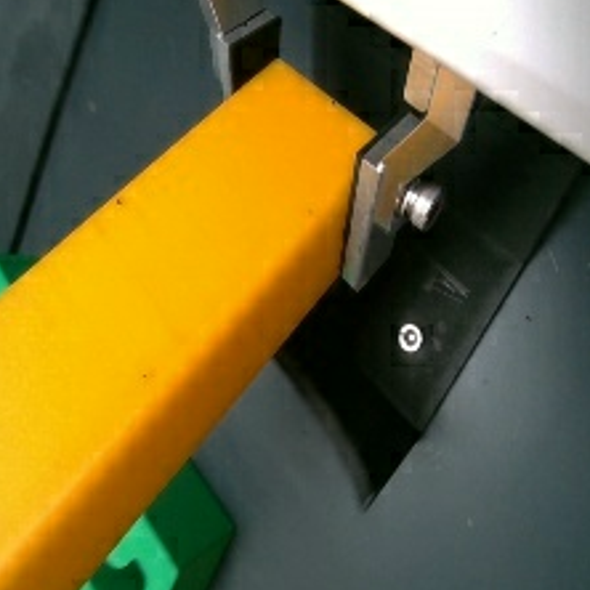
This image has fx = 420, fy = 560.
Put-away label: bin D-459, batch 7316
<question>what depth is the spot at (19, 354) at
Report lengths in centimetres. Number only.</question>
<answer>10</answer>
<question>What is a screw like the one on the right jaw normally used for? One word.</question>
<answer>Fastening</answer>
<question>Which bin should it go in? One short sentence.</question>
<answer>It should go in bin D-459.</answer>
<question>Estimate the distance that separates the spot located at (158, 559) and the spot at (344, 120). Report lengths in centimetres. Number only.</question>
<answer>18</answer>
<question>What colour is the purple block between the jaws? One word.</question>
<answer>Orange</answer>
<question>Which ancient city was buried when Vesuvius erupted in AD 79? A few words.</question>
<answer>Pompeii, in Roman Italy</answer>
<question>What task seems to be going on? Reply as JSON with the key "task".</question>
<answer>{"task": "gripping a long block"}</answer>
